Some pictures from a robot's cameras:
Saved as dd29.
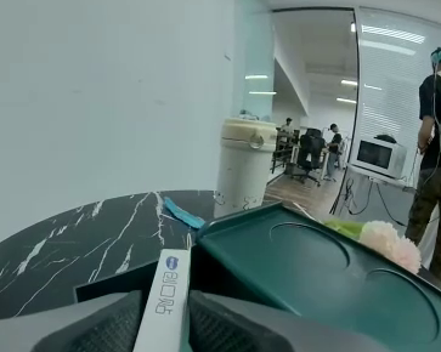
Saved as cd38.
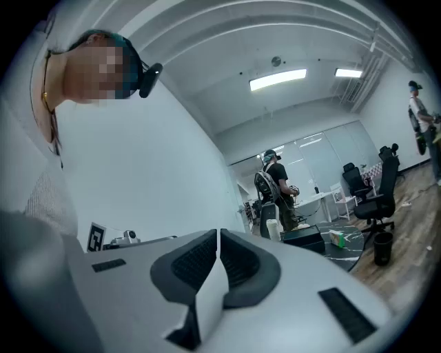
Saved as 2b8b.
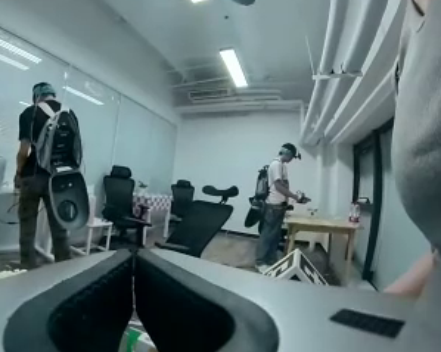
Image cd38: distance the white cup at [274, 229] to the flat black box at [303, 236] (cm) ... 24.2
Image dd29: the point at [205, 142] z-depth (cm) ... 121.8
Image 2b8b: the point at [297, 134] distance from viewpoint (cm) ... 453.8
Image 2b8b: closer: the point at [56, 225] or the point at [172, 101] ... point at [56, 225]
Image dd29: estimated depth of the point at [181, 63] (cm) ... 88.4
